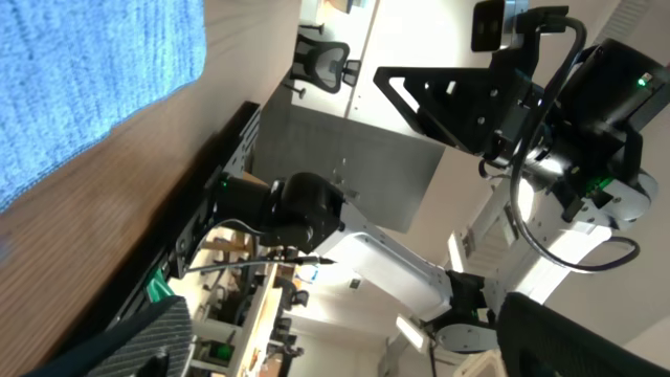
To center the gripper's aim on the blue cloth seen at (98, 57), which vertical direction in the camera picture?
A) up
B) down
=> A) up
how far do the fingers have to go forward to get to the blue cloth
A) 136 millimeters
B) 296 millimeters
=> A) 136 millimeters
For alignment with the blue cloth, is a left correction of the hand required?
A) No
B) Yes
=> B) Yes
